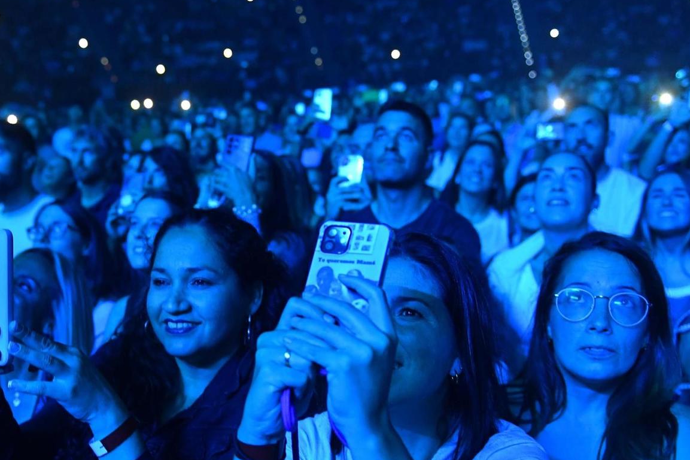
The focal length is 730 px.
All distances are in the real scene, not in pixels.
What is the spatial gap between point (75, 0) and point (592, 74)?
14.6 metres

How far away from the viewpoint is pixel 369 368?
36.0 inches

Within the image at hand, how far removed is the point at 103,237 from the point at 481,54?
1699cm

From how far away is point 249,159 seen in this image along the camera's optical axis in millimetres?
3974

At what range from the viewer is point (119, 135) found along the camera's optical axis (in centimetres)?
906

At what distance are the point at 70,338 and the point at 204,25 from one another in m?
19.0

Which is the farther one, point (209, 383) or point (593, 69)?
point (593, 69)

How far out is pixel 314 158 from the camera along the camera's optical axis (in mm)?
7205

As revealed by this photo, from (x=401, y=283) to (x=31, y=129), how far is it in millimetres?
10342

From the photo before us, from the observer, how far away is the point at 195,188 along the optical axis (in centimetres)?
457

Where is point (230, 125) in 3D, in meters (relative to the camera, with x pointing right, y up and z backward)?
(-1.68, 1.52, -10.72)

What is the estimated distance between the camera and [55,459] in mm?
1861

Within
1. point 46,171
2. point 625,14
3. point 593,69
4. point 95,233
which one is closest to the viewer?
point 95,233

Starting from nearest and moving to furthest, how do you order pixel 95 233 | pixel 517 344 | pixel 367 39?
pixel 517 344 < pixel 95 233 < pixel 367 39

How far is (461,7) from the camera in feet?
63.5

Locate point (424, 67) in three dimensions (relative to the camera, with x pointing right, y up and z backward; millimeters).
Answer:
(2006, 4180, -19797)

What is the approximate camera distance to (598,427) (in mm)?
1898

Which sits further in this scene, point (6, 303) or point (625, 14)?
point (625, 14)

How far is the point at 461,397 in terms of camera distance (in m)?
1.46

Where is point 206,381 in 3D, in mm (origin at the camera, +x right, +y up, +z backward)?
(-368, -402, -1880)

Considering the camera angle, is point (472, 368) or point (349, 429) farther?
point (472, 368)

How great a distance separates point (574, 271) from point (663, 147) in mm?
4857

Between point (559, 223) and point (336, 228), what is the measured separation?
8.25 feet
